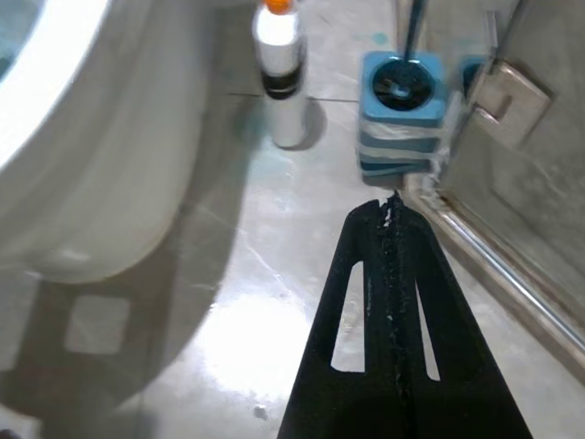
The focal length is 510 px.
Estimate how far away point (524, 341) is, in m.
0.688
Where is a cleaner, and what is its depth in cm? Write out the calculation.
Position in the image: (279, 37)
Endpoints: (259, 65), (304, 58)
Size in pixels = √((304 − 259)² + (65 − 58)²) = 46 px
Real size ≈ 5.4 cm
Depth = focal length × real size / size in pixels = 510 × 5.4 / 46 = 59.9 cm
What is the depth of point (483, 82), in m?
0.468
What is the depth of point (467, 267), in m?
0.709
